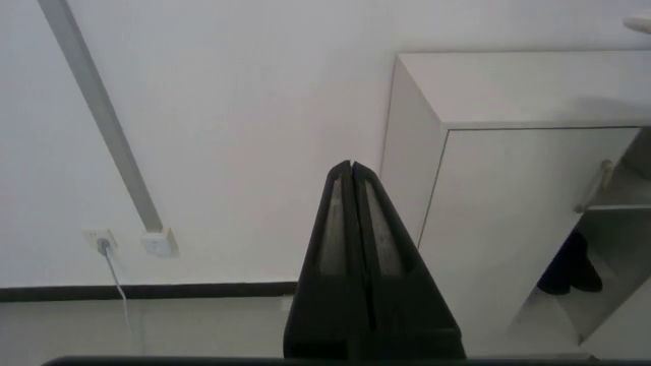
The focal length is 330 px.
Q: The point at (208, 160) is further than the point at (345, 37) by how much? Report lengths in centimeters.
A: 14.1 centimetres
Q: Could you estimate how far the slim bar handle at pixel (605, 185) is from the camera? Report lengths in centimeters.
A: 42.5 centimetres
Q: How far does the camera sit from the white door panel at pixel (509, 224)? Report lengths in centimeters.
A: 46.3 centimetres
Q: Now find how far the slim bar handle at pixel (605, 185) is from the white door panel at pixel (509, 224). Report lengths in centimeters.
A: 12.4 centimetres
